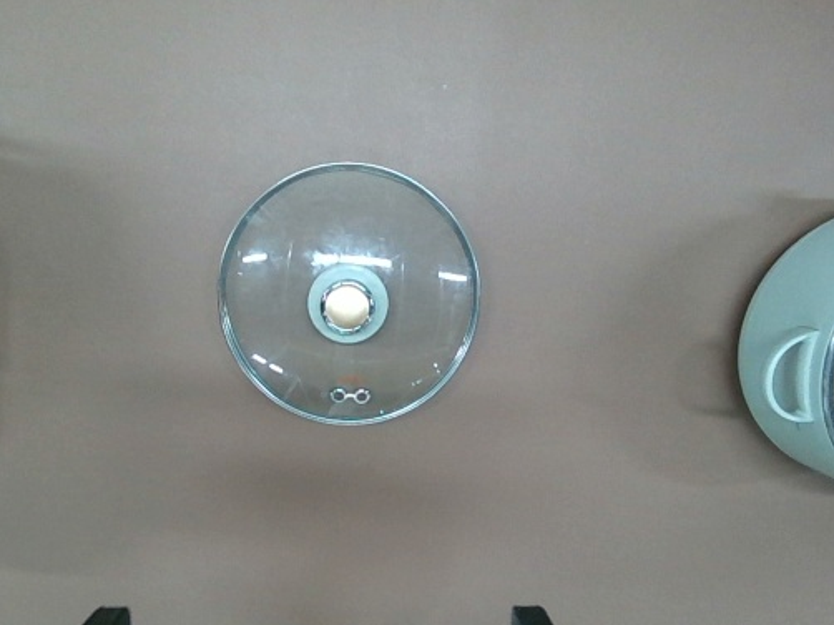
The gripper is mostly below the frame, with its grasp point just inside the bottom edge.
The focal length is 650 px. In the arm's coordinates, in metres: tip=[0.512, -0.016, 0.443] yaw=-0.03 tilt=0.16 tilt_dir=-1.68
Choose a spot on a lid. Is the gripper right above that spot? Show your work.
Lid: pixel (349, 293)
Where the gripper would land: (357, 335)
Gap right in the picture ~ -0.005 m
Gap up in the picture ~ 0.039 m
Picture right, in the arm's axes = (cos(yaw), sin(yaw)) = (cos(-0.03), sin(-0.03)) = (1.000, -0.030)
Picture up, in the arm's axes = (-sin(yaw), cos(yaw)) = (0.030, 1.000)
Move = gap right * picture right + gap up * picture up = -0.005 * (1.000, -0.030) + 0.039 * (0.030, 1.000) = (-0.004, 0.039) m
New position = tip + move = (0.512, -0.016) + (-0.004, 0.039) = (0.508, 0.023) m
Length of the move = sqrt((-0.004)**2 + 0.039**2) = 0.039 m
Lined up (within 0.02 m)? 0.039 >= 0.02, so no
